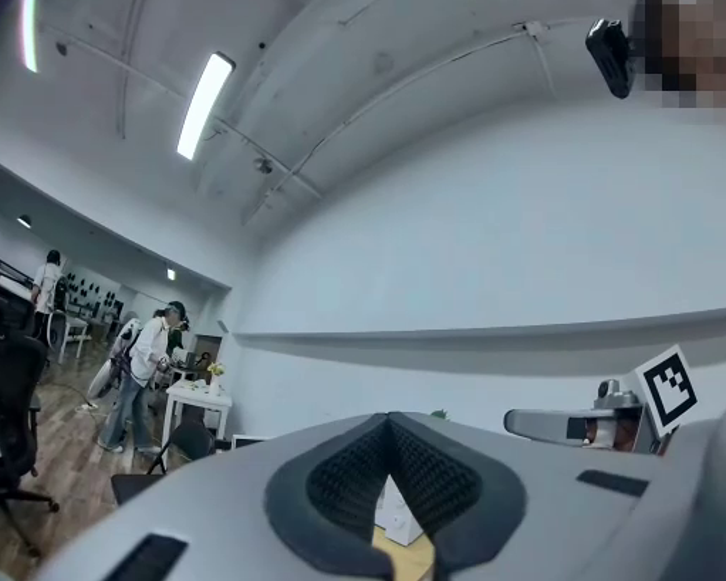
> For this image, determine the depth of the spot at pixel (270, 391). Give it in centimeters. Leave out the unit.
177.1
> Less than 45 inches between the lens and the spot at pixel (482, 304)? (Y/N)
Y.
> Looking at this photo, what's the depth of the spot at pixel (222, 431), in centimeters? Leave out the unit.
155.3
